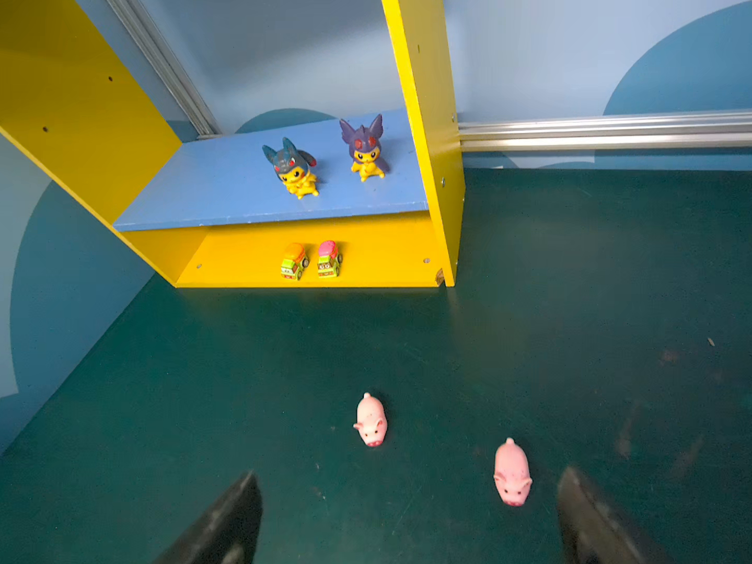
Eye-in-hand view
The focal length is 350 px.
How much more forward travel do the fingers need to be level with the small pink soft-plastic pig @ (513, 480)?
Estimated 6.1 in.
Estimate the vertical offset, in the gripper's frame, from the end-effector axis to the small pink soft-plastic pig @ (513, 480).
Move the gripper 7.8 in down.
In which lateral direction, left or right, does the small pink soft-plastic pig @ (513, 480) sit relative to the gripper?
I'm going with right.
